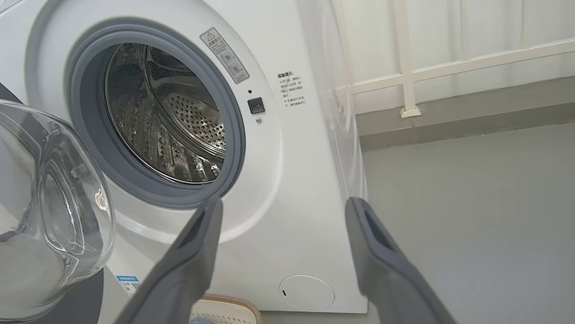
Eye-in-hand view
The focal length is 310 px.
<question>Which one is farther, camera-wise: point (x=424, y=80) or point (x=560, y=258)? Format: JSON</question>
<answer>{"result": "point (x=424, y=80)"}</answer>
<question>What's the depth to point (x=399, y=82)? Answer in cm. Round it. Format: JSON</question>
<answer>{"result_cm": 106}</answer>
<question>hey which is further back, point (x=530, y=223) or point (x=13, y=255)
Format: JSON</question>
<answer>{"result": "point (x=530, y=223)"}</answer>
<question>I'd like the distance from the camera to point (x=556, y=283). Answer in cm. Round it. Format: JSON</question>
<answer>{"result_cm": 52}</answer>
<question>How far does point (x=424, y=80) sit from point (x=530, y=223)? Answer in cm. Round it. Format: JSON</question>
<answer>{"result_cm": 67}</answer>
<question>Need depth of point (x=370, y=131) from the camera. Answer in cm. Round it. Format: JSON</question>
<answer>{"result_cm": 109}</answer>
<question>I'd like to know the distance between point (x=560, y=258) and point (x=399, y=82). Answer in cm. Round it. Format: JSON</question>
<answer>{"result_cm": 68}</answer>
